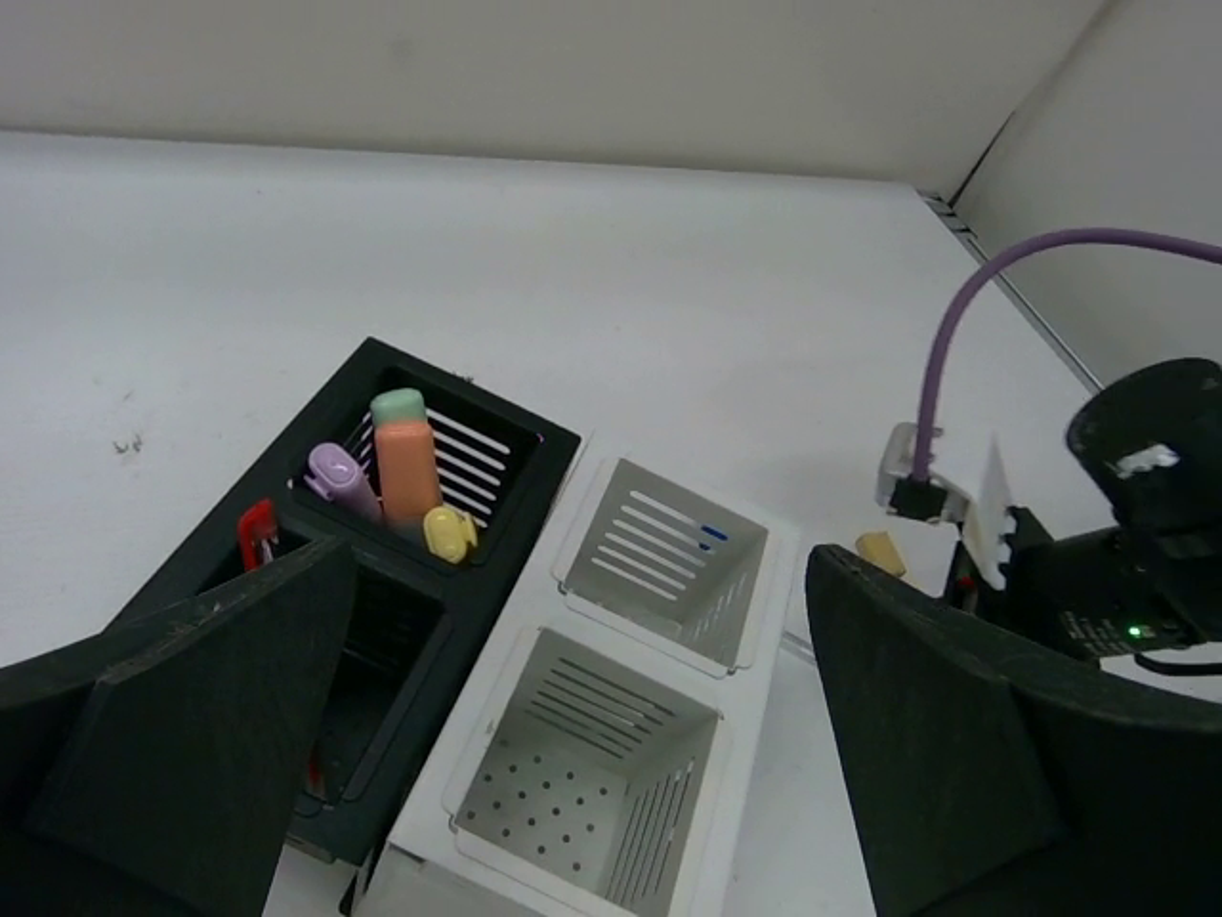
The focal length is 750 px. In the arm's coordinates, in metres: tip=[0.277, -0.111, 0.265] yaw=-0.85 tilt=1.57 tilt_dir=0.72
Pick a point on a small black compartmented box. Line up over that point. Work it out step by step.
Small black compartmented box: pixel (426, 612)
Where the gripper would land: (476, 753)
Gap right in the image ≈ -0.022 m
Gap up in the image ≈ 0.052 m
Image right, in the arm's axes = (cos(yaw), sin(yaw)) = (cos(-0.85), sin(-0.85)) = (0.660, -0.751)
Image up, in the arm's axes = (-sin(yaw), cos(yaw)) = (0.751, 0.660)
Move = gap right × image right + gap up × image up = -0.022 × (0.660, -0.751) + 0.052 × (0.751, 0.660) = (0.025, 0.051) m
Target = tip + move = (0.277, -0.111) + (0.025, 0.051) = (0.302, -0.060) m
Distance to move = √(0.025² + 0.051²) = 0.057 m
Lined up before the move (within 0.02 m)? 0.057 ≥ 0.02, so no
